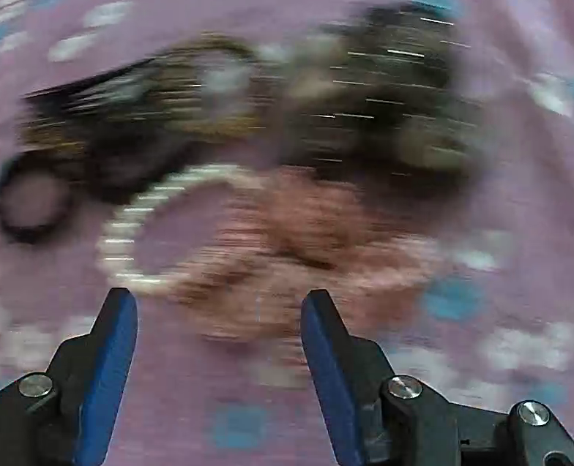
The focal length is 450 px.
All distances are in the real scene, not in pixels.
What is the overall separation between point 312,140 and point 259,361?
0.094 m

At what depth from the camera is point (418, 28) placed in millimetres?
175

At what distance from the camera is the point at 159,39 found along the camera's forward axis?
0.244 metres

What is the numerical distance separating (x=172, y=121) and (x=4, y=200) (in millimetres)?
117

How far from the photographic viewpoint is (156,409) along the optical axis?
18.2cm

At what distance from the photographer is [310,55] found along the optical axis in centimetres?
19.5

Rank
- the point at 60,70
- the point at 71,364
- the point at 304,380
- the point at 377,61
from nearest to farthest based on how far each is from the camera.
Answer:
the point at 71,364, the point at 377,61, the point at 304,380, the point at 60,70

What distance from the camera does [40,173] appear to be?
0.737 feet

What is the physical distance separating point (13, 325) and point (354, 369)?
18.9 centimetres

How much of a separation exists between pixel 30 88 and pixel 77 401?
9.83 inches

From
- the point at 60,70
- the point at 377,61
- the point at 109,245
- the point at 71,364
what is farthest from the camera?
the point at 60,70

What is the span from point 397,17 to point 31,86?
0.226m

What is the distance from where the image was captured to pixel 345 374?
0.291ft

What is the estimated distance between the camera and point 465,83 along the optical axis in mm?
213

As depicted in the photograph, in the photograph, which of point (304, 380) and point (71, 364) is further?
point (304, 380)

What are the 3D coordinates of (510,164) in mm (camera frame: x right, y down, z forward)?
(109, -30, 198)

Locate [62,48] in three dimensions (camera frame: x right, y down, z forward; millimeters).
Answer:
(-147, -121, 253)

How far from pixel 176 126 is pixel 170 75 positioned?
0.024 metres

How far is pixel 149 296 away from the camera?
198mm

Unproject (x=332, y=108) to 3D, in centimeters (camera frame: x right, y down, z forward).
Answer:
(1.9, -4.8, 17.0)

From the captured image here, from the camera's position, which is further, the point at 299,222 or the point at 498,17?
the point at 498,17

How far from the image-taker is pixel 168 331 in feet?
0.631

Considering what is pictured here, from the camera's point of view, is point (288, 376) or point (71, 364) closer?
point (71, 364)
